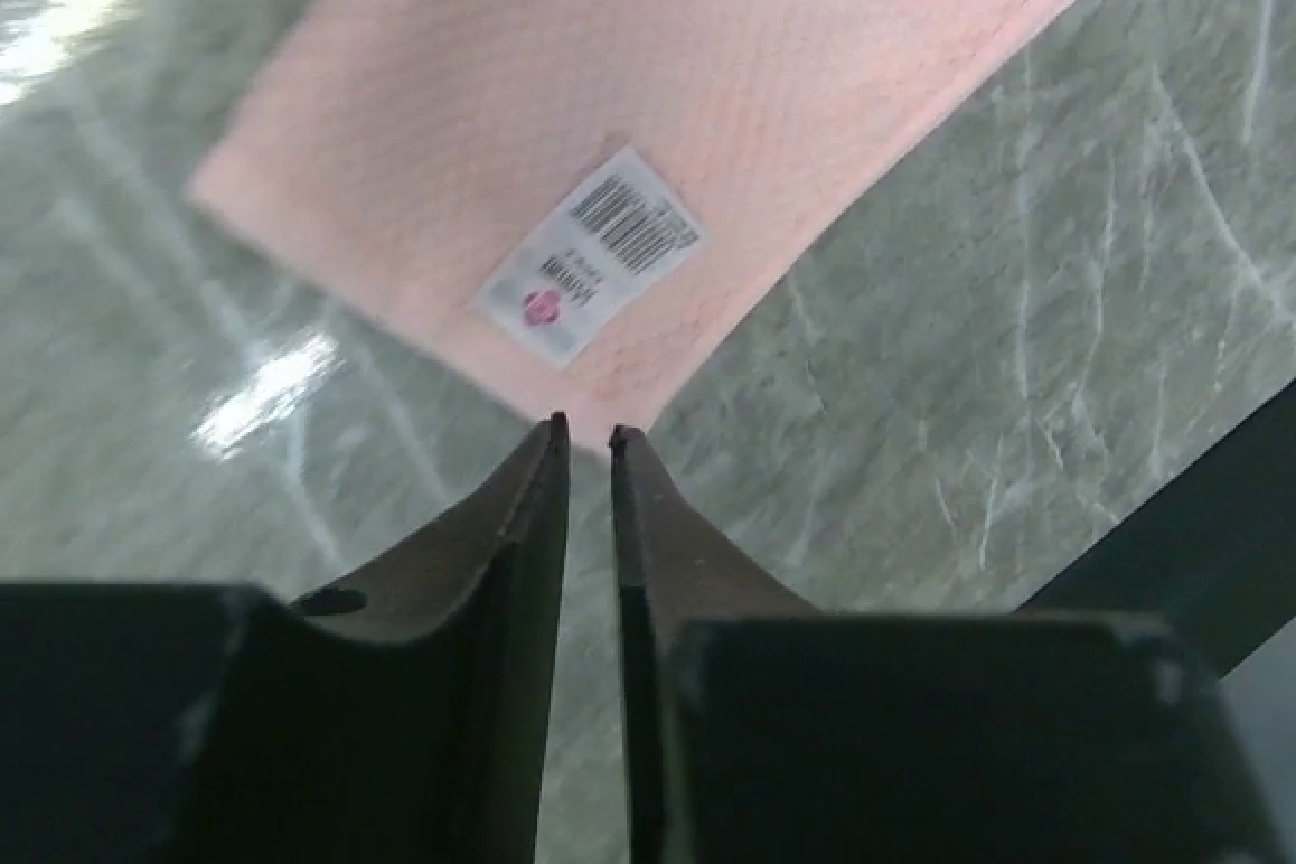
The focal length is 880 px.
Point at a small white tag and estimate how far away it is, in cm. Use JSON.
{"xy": [618, 233], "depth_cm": 20.6}
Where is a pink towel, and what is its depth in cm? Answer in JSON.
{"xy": [650, 30], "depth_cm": 18.7}
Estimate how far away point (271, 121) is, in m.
0.174
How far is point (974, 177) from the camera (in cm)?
23.2
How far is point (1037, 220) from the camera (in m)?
0.245
